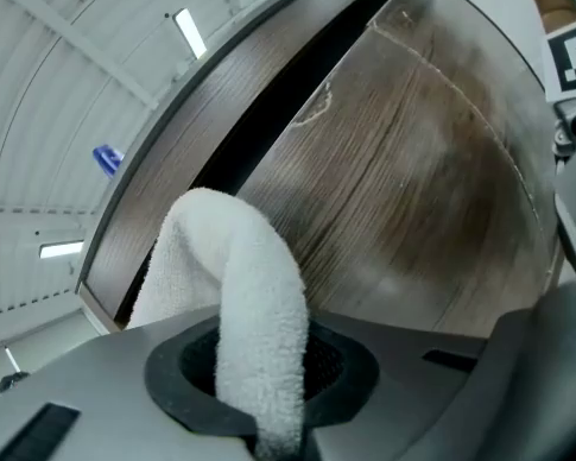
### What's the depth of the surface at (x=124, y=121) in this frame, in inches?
The surface at (x=124, y=121) lies at roughly 61.6 inches from the camera.

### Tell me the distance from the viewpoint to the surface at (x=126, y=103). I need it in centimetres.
The distance from the camera to the surface at (x=126, y=103) is 141.8 centimetres.

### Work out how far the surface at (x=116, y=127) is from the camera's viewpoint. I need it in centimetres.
From where the picture was taken, the surface at (x=116, y=127) is about 152.3 centimetres away.

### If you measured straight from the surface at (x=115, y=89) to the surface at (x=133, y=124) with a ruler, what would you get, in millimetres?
The direct distance between the surface at (x=115, y=89) and the surface at (x=133, y=124) works out to 628 millimetres.

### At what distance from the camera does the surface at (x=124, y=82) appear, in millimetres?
The distance between the lens and the surface at (x=124, y=82) is 1132 millimetres.

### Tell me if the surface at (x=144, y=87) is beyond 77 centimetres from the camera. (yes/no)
Yes

